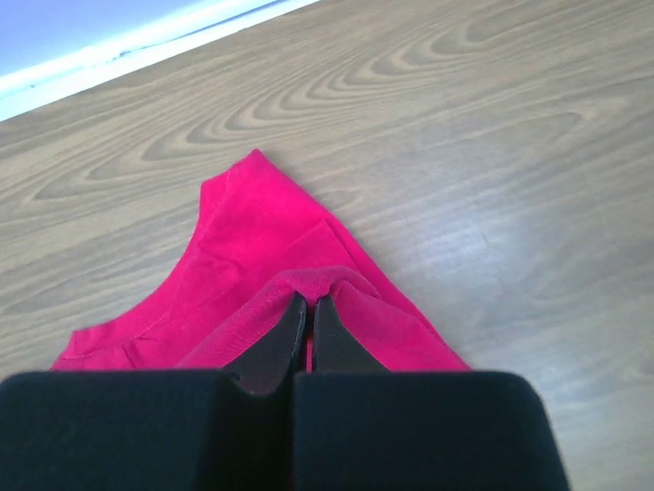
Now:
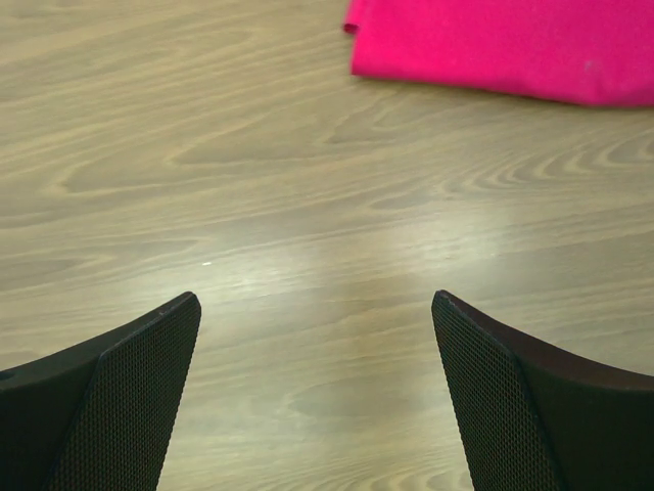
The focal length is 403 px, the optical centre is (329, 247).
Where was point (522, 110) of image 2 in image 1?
out of view
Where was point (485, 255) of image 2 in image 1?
out of view
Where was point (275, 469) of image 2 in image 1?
out of view
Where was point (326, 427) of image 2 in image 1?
out of view
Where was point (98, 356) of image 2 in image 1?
on the gripper
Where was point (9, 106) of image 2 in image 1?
[50, 314]
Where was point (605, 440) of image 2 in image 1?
on the gripper
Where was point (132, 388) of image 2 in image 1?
on the gripper
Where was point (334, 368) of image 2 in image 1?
out of view
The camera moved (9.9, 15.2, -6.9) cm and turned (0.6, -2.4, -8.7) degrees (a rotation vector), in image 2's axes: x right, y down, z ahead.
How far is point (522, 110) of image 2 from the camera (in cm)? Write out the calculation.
Match in image 1: out of view, so can't triangulate
Depth ≈ 30.0 cm
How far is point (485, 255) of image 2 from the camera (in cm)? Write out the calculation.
Match in image 1: out of view, so can't triangulate
Depth ≈ 29.7 cm
